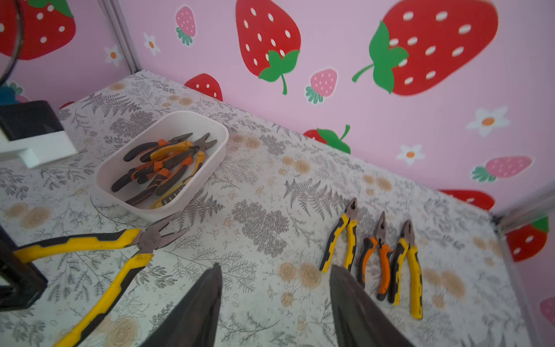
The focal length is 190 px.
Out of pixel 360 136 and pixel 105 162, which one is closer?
pixel 105 162

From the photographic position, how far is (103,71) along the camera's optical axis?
625 millimetres

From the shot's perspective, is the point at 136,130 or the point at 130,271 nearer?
the point at 130,271

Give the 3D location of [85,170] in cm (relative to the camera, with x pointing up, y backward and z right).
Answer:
(-0.1, -42.2, -40.9)

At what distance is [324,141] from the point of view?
0.606m

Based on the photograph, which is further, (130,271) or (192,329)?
(130,271)

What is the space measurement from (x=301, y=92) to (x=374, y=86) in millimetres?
184

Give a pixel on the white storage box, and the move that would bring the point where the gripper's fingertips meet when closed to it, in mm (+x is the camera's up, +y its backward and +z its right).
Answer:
(168, 120), offset (161, -367, -251)

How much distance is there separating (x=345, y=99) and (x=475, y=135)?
0.971ft

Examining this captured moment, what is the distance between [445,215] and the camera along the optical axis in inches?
18.69

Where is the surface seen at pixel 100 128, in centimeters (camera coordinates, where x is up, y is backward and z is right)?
(10.1, -50.4, -44.9)

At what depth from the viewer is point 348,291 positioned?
0.256 ft

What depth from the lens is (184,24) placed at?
1.840 ft

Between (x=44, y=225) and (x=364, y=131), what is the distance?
0.715 m

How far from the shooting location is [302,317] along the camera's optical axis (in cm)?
31.0

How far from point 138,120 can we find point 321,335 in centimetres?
62.6

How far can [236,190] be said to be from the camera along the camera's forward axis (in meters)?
0.439

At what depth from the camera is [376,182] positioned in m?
0.512
